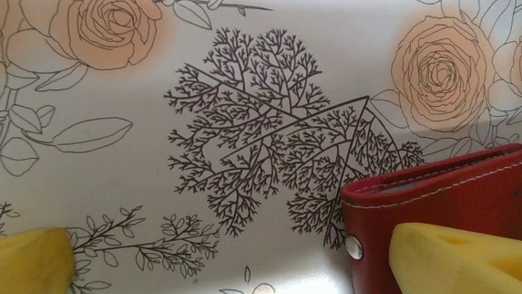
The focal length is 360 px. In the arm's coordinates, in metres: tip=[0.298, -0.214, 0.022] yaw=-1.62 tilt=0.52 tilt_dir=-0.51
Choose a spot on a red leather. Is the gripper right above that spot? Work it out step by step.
Red leather: pixel (472, 193)
Where the gripper would land: (234, 226)
Gap right in the picture ≈ 0.066 m
Gap up in the picture ≈ 0.009 m
Picture right, in the arm's axes = (cos(yaw), sin(yaw)) = (cos(-1.62), sin(-1.62)) = (-0.049, -0.999)
Picture up, in the arm's axes = (-sin(yaw), cos(yaw)) = (0.999, -0.049)
Move = gap right × picture right + gap up × picture up = 0.066 × (-0.049, -0.999) + 0.009 × (0.999, -0.049) = (0.006, -0.066) m
Target = tip + move = (0.298, -0.214) + (0.006, -0.066) = (0.304, -0.280) m
Length of the move = √(0.006² + (-0.066)²) = 0.066 m
Lined up (within 0.02 m)? 0.066 ≥ 0.02, so no
